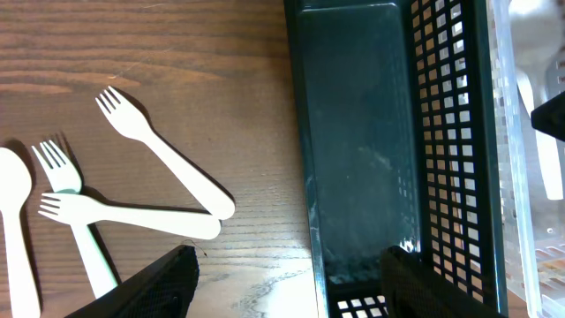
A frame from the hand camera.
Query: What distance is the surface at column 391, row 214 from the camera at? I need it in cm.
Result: I'd estimate 27.2 centimetres.
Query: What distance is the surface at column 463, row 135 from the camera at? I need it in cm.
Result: I'd estimate 20.6 centimetres.
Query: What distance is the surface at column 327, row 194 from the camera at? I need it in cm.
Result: I'd estimate 26.8 centimetres.
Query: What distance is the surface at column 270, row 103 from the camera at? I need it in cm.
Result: I'd estimate 26.4 centimetres.
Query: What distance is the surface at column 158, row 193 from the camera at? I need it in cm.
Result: I'd estimate 26.2 centimetres.
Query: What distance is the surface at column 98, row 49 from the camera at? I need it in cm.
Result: I'd estimate 25.4 centimetres.
